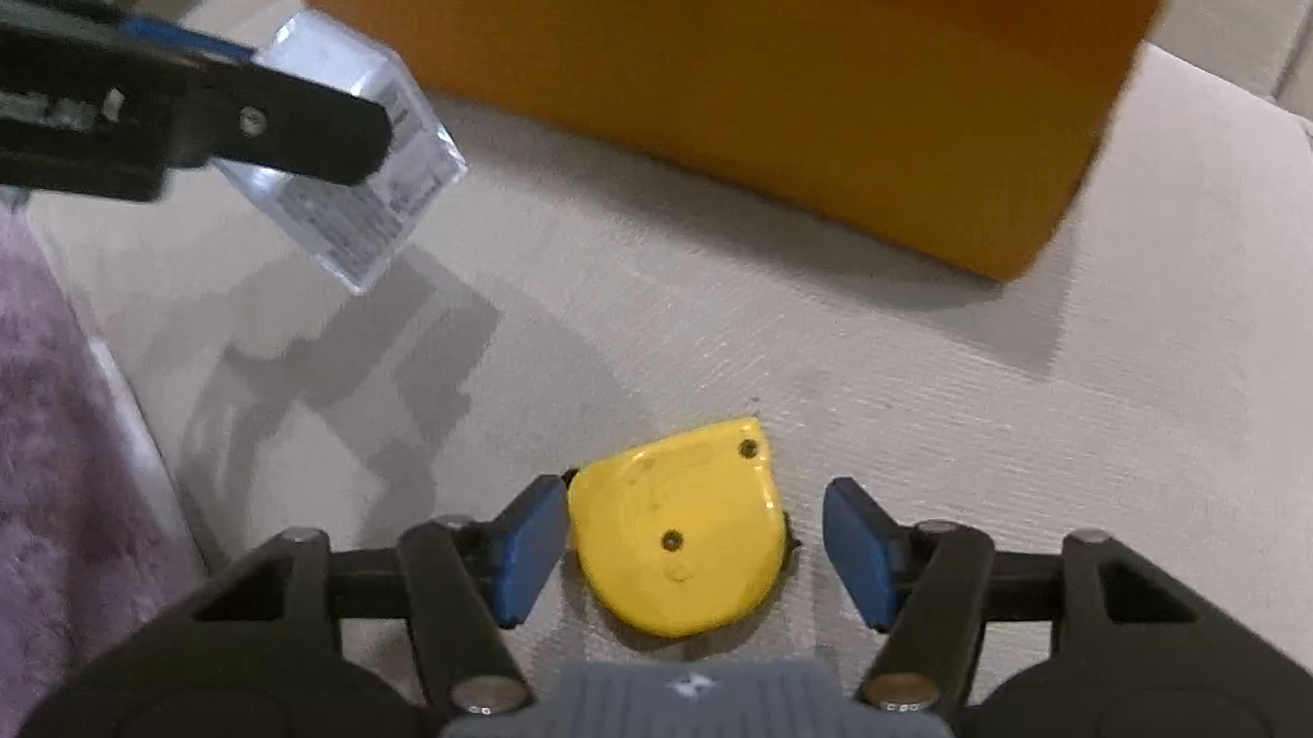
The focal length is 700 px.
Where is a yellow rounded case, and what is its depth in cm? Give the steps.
Position in the image: (681, 527)
Opposite edges: (580, 567), (782, 505)
Size in pixels = √((782 - 580)² + (567 - 505)²) = 211 px
Actual size ≈ 4.6 cm
Distance from the camera = focal length · actual size / size in pixels = 700 · 4.6 / 211 = 15.3 cm
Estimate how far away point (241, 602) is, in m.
0.069
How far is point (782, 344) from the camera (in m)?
0.211
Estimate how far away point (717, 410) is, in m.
0.201
